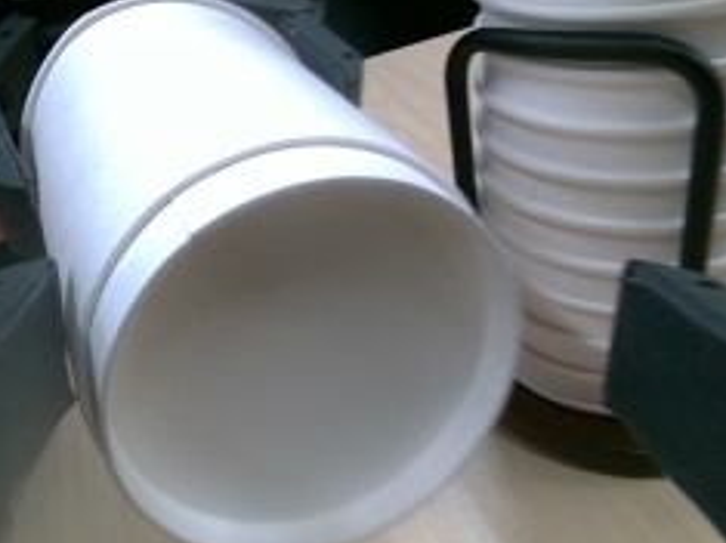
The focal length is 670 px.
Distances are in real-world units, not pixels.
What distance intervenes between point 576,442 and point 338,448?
120 millimetres

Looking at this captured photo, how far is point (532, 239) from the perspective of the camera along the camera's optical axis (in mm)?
196

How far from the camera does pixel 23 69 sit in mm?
171

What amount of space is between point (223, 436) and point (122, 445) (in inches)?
0.69

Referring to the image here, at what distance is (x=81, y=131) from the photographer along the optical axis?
0.118m

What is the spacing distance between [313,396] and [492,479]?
126 mm

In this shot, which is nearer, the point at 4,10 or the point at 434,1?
the point at 4,10

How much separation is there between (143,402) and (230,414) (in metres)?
0.016

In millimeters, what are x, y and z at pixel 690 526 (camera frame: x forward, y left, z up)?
(198, -89, -70)

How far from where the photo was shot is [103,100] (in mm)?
120

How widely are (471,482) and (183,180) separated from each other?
0.527 feet

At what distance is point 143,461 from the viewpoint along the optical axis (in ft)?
0.313

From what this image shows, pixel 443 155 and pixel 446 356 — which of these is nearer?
pixel 446 356

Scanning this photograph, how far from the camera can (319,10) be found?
20.5 cm

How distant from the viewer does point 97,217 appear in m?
0.091

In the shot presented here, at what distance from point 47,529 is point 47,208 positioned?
0.149 meters

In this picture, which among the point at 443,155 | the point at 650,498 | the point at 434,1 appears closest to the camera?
the point at 650,498

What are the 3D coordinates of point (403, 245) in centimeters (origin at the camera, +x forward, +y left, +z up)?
(10.2, -0.6, 0.4)

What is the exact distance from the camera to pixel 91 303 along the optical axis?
0.265ft

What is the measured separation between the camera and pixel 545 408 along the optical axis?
0.220 metres

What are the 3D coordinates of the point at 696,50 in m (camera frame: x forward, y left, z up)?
(0.148, -0.069, 0.046)

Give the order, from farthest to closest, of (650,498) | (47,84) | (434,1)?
1. (434,1)
2. (650,498)
3. (47,84)

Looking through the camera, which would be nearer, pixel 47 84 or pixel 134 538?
pixel 47 84
